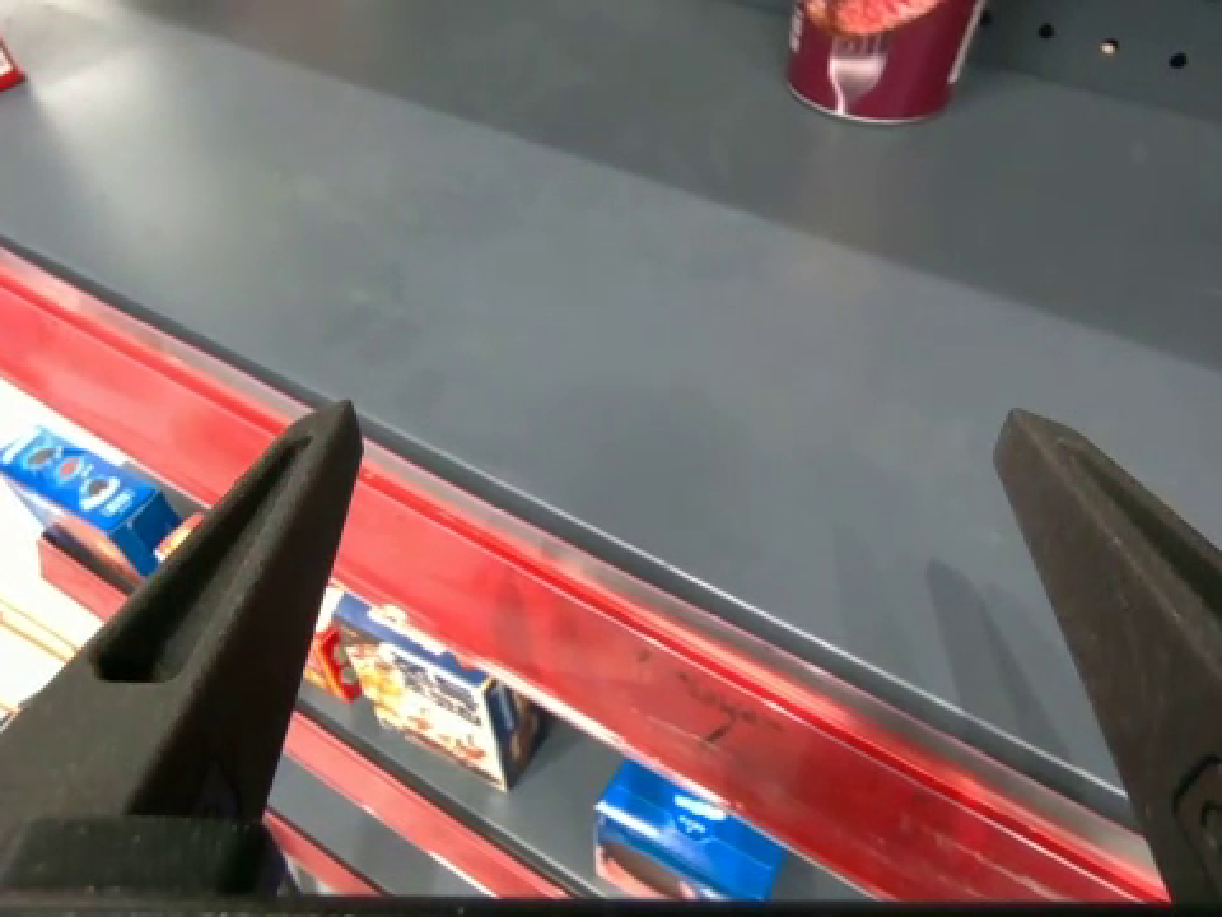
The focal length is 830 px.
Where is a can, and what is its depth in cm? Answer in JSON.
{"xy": [874, 49], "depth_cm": 30.1}
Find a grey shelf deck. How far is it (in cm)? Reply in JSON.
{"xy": [693, 306], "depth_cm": 23.8}
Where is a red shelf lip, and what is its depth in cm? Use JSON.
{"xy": [869, 790], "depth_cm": 15.9}
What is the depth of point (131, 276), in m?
0.240
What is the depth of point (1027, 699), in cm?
15.8
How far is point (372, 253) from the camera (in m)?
0.252
